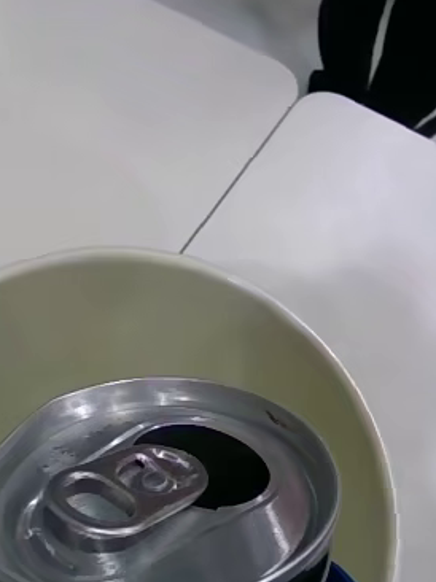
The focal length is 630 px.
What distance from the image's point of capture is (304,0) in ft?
6.075

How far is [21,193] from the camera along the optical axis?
55.6 cm

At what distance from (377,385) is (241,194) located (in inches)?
8.36

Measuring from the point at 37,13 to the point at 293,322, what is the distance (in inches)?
22.45

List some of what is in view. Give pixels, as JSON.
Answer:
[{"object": "can", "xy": [156, 554]}]

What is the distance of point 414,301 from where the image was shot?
1.829 feet

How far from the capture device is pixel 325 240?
1.891 ft

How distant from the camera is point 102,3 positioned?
27.58 inches

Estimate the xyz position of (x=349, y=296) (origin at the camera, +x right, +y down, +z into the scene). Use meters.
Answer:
(0.112, 0.006, 0.549)

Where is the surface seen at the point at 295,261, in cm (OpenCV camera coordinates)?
(6.7, -2.4, 56.0)

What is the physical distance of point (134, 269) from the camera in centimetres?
25.8

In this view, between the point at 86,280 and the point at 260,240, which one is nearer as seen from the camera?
the point at 86,280

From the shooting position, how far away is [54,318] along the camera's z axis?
10.61 inches

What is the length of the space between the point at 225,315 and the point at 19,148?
392 mm

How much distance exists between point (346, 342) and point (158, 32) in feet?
1.286

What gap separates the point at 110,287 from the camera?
26.5cm

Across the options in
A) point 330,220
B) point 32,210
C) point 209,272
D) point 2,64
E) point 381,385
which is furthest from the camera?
point 2,64

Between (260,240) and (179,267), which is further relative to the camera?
(260,240)
